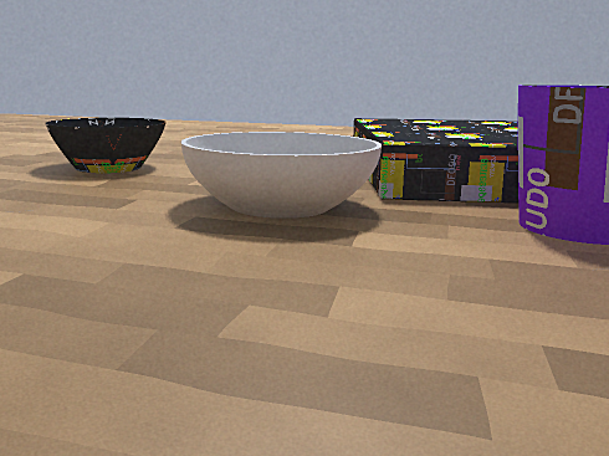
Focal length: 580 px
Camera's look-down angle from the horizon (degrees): 15 degrees
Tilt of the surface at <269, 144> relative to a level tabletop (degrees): 73 degrees
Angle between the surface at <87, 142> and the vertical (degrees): 27 degrees
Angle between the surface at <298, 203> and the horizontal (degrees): 43 degrees
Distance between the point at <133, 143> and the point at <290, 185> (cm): 16.2 centimeters
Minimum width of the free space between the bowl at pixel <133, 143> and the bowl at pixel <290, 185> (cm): 7.2 centimeters
